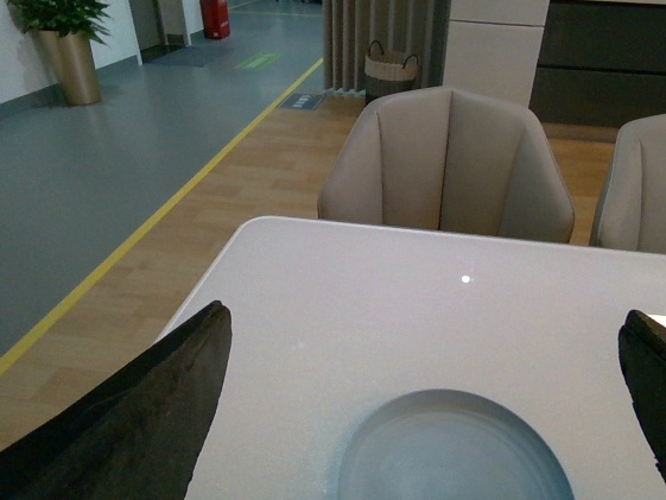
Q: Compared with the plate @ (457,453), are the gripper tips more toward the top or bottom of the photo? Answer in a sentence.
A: The gripper tips are closer to the top edge than the plate @ (457,453).
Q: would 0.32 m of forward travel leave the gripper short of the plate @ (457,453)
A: no
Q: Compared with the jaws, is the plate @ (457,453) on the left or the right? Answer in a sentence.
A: The lateral correction needed for the plate @ (457,453) is to the right.
